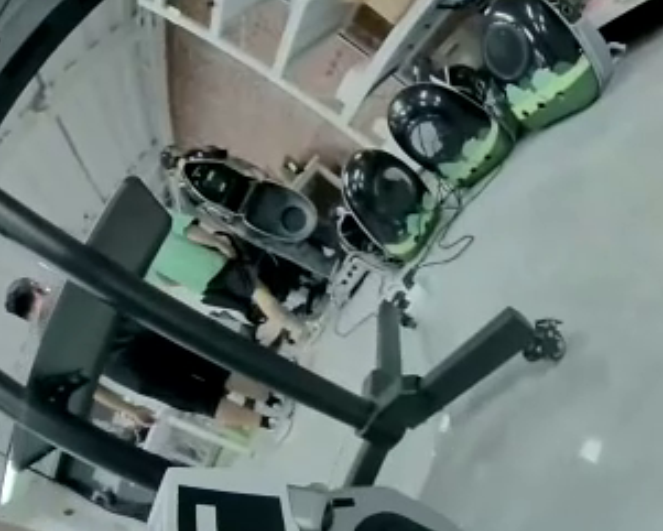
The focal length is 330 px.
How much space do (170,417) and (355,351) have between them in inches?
77.12

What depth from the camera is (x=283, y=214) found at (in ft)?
7.610

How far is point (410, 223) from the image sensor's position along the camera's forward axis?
1.272 m

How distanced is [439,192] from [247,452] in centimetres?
250.9

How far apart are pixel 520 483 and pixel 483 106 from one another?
46.15 inches

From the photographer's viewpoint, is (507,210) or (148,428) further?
(148,428)

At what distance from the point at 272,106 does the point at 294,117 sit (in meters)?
0.237

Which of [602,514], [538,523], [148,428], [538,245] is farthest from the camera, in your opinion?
[148,428]

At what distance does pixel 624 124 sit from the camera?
591 millimetres

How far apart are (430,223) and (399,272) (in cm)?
23.9

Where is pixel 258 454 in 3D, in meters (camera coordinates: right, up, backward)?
(-0.565, -1.216, -2.124)

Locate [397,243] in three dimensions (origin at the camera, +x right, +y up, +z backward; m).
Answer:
(0.242, 0.088, -1.304)

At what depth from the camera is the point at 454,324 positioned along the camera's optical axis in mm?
698

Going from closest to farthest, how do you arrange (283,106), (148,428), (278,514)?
(278,514) → (148,428) → (283,106)

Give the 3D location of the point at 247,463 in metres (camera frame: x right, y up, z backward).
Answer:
(-0.746, -1.459, -2.425)

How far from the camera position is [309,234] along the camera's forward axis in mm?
2343

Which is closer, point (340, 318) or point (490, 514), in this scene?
point (490, 514)

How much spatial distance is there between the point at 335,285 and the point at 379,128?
1.327 metres

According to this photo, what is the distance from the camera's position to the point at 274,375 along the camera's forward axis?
47.0 cm

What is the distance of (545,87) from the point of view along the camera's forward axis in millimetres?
849

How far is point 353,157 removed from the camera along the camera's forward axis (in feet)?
4.095

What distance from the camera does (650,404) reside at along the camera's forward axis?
21.0cm

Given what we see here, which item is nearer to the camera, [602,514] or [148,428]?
[602,514]
